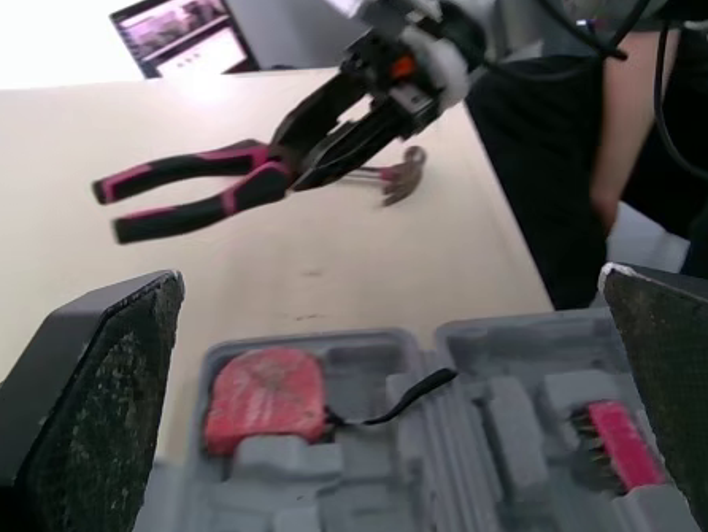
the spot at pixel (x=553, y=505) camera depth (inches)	10.8
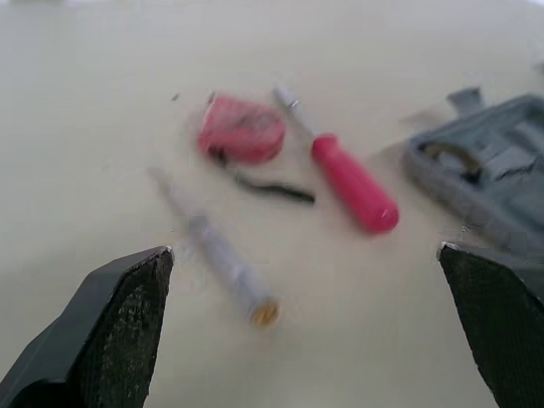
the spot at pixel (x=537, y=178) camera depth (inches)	10.8
